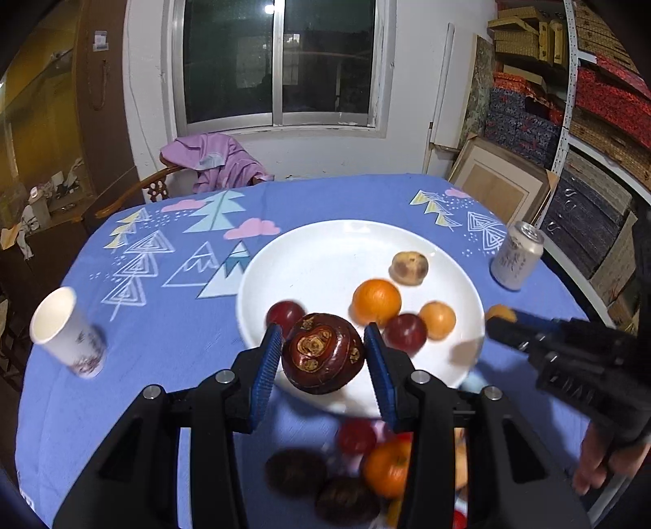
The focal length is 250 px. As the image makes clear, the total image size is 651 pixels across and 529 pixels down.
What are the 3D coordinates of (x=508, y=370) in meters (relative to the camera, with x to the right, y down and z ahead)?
(0.206, 0.113, 0.202)

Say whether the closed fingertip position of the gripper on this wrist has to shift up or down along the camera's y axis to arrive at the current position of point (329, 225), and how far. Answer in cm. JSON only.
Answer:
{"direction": "up", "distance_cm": 9.2}

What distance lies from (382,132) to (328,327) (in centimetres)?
140.6

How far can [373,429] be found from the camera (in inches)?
5.97

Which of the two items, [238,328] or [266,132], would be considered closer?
[238,328]

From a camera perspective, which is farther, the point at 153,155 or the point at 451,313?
the point at 153,155

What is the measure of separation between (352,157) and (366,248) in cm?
111.4

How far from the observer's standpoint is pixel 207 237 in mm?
357

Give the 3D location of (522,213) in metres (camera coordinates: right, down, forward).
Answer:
(0.930, -0.253, 0.866)

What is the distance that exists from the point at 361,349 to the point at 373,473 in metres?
0.099

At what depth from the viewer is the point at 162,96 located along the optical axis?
81.9 cm

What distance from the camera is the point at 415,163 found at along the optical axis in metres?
1.354

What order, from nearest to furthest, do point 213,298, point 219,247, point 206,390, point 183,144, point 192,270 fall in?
1. point 206,390
2. point 213,298
3. point 192,270
4. point 219,247
5. point 183,144

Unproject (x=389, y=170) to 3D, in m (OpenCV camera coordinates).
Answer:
(0.399, -0.578, 1.360)

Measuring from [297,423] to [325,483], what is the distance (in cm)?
5.8

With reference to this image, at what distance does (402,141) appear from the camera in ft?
4.105

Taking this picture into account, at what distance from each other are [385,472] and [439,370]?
0.365 ft

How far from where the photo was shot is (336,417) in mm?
180

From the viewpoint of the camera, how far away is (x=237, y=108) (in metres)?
1.094

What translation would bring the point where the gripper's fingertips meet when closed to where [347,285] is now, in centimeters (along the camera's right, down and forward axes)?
(3.0, -1.5, 15.7)

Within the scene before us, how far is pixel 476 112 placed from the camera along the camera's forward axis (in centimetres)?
110.5

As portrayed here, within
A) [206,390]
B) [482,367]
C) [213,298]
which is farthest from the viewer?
[213,298]

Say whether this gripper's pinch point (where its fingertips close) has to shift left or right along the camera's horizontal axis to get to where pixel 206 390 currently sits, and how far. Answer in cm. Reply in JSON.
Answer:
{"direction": "left", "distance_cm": 3.6}

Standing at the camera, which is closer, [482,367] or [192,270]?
[482,367]

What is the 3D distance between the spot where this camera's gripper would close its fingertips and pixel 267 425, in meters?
0.109

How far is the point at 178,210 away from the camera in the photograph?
412 mm

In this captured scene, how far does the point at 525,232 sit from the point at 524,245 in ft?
0.062
